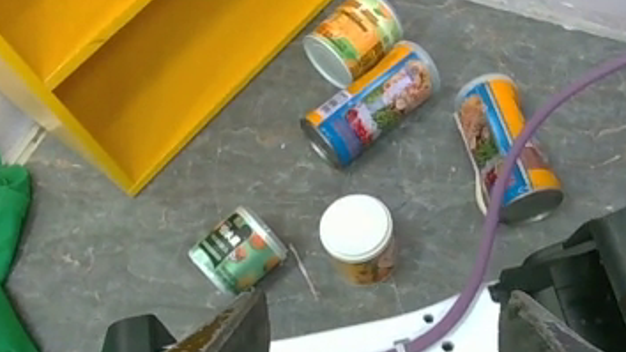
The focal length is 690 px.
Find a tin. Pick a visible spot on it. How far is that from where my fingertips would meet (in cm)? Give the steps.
Where the fingertips would meet: pixel (382, 315), depth ≈ 14.9 cm
Tin: pixel (374, 107), depth ≈ 70.1 cm
Forward = object depth − fingertip depth = 70.1 − 14.9 = 55.2 cm
Right of the fingertips ≈ -1.5 cm
Down from the fingertips ≈ -14.9 cm
Distance = √(forward² + right² + down²) = √(55.2² + (-1.5)² + (-14.9)²) = 57.2 cm
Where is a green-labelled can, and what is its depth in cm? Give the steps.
Position in the image: (239, 252)
Edges: (211, 279), (268, 226)
Span in pixels = √((268 − 211)² + (279 − 226)²) = 78 px
Real span ≈ 7.2 cm
Distance = focal length × real span / span in pixels = 690 × 7.2 / 78 = 63.7 cm
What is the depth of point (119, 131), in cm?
78.0
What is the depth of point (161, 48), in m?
0.828
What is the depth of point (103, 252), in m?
0.731
